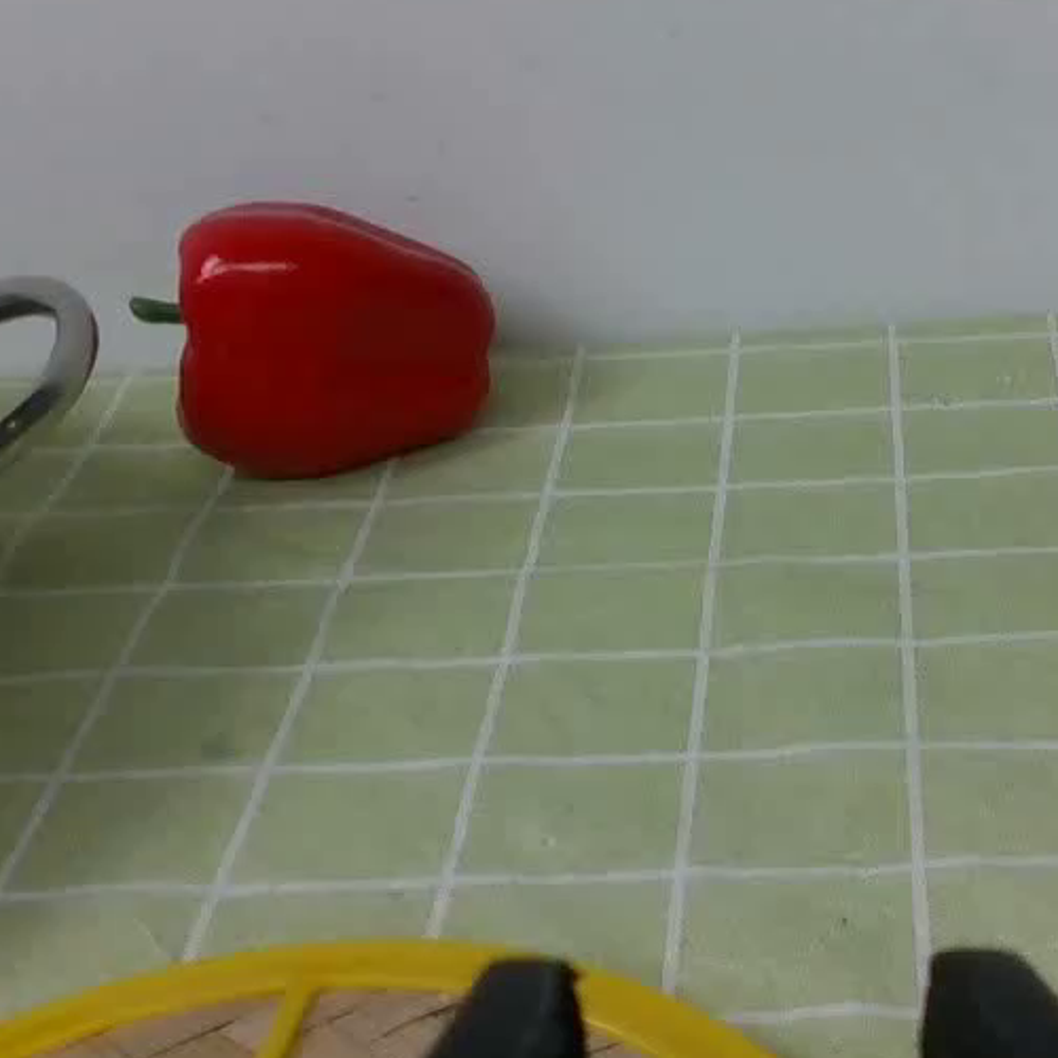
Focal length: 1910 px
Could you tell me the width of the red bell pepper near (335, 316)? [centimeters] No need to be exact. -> 9
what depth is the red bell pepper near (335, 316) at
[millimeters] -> 489
